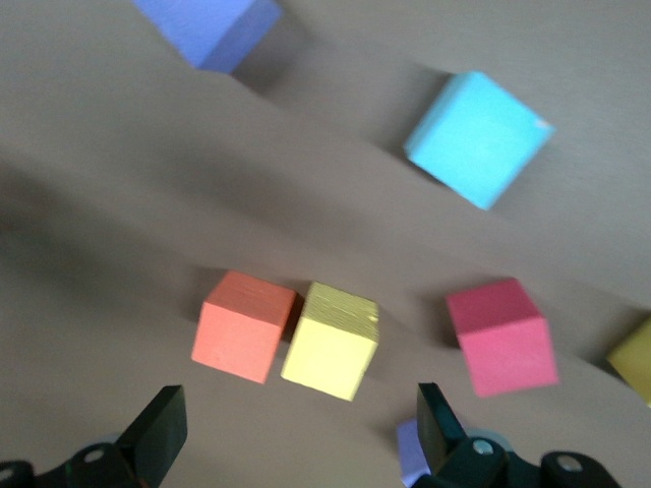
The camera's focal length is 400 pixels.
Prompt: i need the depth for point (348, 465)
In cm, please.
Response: ~42.2cm

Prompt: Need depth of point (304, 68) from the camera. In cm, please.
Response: ~28.3cm

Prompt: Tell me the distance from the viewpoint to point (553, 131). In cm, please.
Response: ~27.8cm

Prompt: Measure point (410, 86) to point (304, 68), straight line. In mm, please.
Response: ~77mm

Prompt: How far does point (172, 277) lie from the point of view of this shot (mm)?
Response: ~360mm

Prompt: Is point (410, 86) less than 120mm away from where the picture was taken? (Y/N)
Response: N

